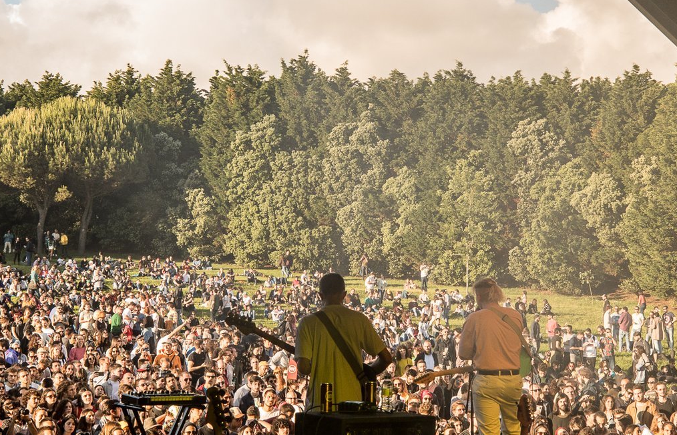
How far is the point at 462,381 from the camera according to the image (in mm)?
10588

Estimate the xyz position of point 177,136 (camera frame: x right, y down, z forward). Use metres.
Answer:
(-6.50, -3.28, 38.86)

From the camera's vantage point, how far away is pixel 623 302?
28874 mm

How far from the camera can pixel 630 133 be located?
3306cm

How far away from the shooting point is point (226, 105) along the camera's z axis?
3925 centimetres

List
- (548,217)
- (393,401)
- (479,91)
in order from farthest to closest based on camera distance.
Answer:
(479,91) > (548,217) > (393,401)

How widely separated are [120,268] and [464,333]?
80.6ft

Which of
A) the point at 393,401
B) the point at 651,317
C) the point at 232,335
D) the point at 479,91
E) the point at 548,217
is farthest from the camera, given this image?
the point at 479,91

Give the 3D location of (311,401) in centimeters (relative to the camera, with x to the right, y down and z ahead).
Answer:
(-12, 78, 422)

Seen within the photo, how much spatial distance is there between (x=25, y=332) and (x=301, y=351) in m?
10.2

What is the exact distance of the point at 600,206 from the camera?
30.2 metres

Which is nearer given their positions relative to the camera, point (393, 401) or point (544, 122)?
point (393, 401)

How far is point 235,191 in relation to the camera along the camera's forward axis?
35.8 m

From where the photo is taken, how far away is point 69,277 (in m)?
25.2

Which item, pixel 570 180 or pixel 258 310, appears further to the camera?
pixel 570 180

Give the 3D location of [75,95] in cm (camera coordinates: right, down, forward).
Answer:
(-1153, -532, 4145)

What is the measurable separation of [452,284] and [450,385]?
2523 centimetres

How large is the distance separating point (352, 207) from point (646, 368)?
54.7 ft

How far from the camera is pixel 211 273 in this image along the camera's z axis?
3255 centimetres

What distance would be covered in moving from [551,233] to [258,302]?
1040 centimetres

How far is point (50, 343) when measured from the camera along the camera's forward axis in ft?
42.0

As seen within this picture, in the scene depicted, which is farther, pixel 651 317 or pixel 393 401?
pixel 651 317

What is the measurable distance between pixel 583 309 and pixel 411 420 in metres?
26.2
